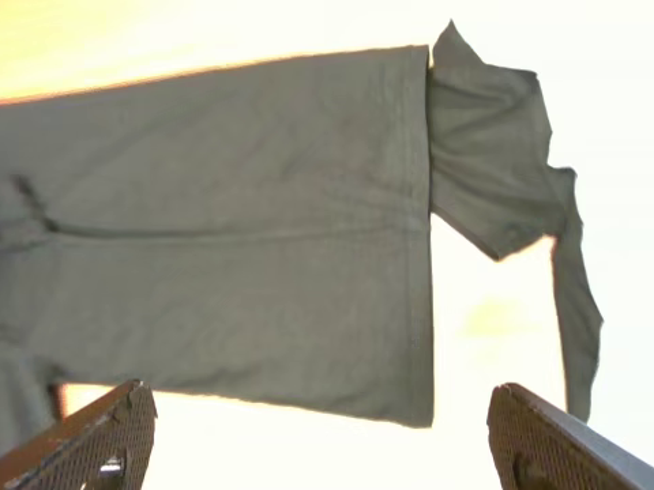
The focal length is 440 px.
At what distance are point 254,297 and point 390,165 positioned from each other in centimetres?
17.5

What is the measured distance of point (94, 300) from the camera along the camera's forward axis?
0.467 metres

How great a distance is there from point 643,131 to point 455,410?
0.253 metres

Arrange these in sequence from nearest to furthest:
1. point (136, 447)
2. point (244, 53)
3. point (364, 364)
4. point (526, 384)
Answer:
point (136, 447) < point (526, 384) < point (364, 364) < point (244, 53)

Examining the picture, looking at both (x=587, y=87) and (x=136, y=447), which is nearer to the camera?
(x=136, y=447)

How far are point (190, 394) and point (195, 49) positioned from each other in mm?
342

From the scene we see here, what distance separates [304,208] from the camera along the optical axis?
40.3 centimetres

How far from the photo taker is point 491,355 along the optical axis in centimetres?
36.2

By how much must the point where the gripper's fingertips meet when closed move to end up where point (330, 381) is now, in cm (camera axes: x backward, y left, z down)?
(-30.4, -0.5, 8.9)

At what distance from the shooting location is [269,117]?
411 millimetres

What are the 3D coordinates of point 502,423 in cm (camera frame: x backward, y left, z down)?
(-8.9, -3.5, 3.6)

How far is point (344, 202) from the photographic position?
0.393 meters

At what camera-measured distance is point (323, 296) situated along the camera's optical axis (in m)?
0.400

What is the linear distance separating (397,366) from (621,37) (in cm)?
30.1

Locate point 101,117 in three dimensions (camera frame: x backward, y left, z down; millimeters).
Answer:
(-462, 239, -135)

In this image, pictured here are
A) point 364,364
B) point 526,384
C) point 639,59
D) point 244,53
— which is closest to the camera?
point 639,59

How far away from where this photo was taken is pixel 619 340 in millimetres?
326

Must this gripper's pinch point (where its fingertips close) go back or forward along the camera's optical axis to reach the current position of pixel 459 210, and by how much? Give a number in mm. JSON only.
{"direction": "forward", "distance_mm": 267}

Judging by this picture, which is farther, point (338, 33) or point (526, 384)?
point (338, 33)

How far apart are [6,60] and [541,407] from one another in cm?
63.1

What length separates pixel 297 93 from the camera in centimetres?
40.3

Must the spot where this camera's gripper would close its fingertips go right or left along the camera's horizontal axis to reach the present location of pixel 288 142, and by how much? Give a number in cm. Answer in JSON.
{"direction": "left", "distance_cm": 3.4}

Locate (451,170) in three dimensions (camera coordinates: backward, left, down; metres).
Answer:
(-0.363, -0.102, -0.061)

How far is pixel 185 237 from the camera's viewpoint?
43.6 centimetres

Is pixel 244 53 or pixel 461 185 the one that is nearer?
pixel 461 185

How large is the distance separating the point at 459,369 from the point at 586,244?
0.455 feet

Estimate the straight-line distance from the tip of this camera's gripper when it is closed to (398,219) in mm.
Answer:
298
